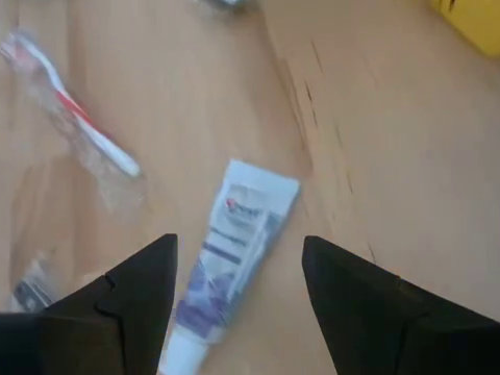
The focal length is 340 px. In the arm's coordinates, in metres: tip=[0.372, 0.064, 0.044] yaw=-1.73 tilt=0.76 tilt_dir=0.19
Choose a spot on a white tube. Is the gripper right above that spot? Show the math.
White tube: at (228, 250)
Spot straight below the gripper: (274, 267)
Error right in the image: about -0.018 m
Error up in the image: about 0.007 m
Image right, in the arm's axes = (cos(yaw), sin(yaw)) = (cos(-1.73), sin(-1.73)) = (-0.159, -0.987)
Image up, in the arm's axes = (-sin(yaw), cos(yaw)) = (0.987, -0.159)
Move = error right * image right + error up * image up = -0.018 * (-0.159, -0.987) + 0.007 * (0.987, -0.159) = (0.010, 0.017) m
New position = tip + move = (0.372, 0.064) + (0.010, 0.017) = (0.382, 0.081) m
Length of the move = sqrt(0.010^2 + 0.017^2) = 0.01972 m
Lined up (within 0.02 m)? 0.01972 < 0.02, so yes
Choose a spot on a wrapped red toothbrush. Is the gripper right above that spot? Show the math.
Wrapped red toothbrush: at (73, 104)
Spot straight below the gripper: (274, 267)
Error right in the image: about -0.118 m
Error up in the image: about 0.104 m
Image right, in the arm's axes = (cos(yaw), sin(yaw)) = (cos(-1.73), sin(-1.73)) = (-0.159, -0.987)
Image up, in the arm's axes = (-sin(yaw), cos(yaw)) = (0.987, -0.159)
Move = error right * image right + error up * image up = -0.118 * (-0.159, -0.987) + 0.104 * (0.987, -0.159) = (0.121, 0.100) m
New position = tip + move = (0.372, 0.064) + (0.121, 0.100) = (0.493, 0.164) m
Length of the move = sqrt(0.121^2 + 0.100^2) = 0.157 m
Lined up (within 0.02 m)? 0.157 >= 0.02, so no
